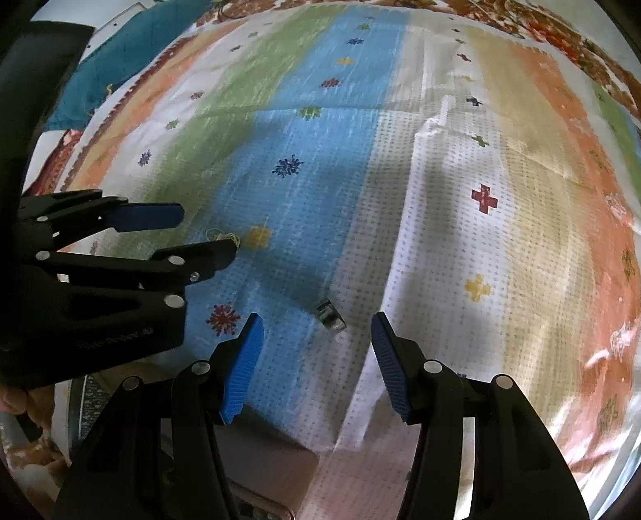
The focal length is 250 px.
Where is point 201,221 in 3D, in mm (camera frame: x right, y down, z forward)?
(-91, -30, 177)

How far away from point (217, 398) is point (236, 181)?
0.161 m

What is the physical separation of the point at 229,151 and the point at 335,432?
22.6cm

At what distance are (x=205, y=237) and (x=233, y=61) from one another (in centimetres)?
29.3

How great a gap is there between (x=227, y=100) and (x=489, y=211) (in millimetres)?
277

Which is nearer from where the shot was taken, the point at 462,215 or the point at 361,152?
the point at 462,215

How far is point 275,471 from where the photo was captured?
10.3 cm

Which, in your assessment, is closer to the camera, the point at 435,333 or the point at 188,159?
the point at 435,333

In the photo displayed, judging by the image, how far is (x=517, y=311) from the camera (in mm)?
113

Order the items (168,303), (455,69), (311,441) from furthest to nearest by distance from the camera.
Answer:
(455,69) > (311,441) > (168,303)

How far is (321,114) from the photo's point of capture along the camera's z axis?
0.617ft

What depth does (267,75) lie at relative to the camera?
0.761 ft

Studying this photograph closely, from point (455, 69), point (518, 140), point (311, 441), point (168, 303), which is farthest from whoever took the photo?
point (455, 69)

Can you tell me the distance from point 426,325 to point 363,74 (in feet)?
0.776

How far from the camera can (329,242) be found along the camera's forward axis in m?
0.150

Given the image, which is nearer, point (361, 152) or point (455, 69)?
point (361, 152)

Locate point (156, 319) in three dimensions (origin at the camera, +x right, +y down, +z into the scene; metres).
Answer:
(-0.052, 0.019, 0.065)

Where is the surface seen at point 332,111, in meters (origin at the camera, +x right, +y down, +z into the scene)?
(0.010, -0.126, 0.187)

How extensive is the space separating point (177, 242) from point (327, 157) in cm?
13.2

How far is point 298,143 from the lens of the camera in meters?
0.183

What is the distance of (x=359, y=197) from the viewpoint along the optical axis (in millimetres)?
156

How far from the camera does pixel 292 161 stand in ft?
0.583

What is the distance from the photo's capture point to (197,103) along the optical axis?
0.791ft
